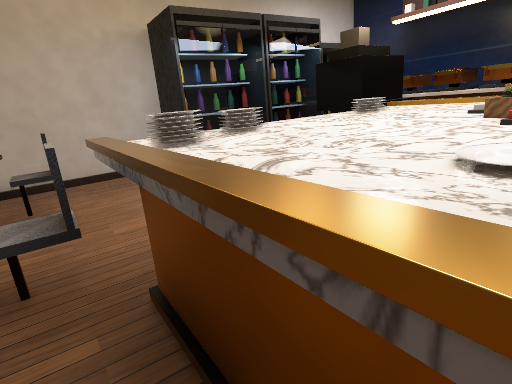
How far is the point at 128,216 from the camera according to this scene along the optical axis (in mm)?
3452

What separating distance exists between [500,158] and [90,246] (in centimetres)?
291.6

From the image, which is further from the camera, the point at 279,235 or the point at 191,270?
the point at 191,270

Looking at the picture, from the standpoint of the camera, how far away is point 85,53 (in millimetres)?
4990

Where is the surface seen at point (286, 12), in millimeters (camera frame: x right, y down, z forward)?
(673, -3963, 6951)

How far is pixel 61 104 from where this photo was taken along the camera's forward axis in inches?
194.23

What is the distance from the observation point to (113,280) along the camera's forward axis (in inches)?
84.68

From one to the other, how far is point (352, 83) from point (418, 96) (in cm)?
184.3

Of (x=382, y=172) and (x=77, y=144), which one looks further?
(x=77, y=144)

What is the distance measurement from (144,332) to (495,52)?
738.2cm

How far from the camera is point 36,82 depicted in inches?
185.40

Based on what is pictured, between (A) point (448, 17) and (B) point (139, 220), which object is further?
(A) point (448, 17)

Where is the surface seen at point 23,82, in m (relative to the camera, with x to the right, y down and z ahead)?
(-3.415, -1.608, 4.624)

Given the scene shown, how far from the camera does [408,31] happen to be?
278.38 inches

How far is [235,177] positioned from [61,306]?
1.933 metres

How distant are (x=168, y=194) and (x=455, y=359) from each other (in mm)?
654

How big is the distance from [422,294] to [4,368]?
1.937 meters

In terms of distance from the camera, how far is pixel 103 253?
8.479 ft

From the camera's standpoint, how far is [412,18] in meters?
6.248

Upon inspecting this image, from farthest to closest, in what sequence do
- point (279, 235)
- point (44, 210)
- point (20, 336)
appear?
point (44, 210)
point (20, 336)
point (279, 235)

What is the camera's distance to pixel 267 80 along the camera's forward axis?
5.553 metres

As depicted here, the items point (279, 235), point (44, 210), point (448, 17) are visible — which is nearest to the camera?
point (279, 235)

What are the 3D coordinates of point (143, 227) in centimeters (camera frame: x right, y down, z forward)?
(-110.2, 34.8, 308.5)
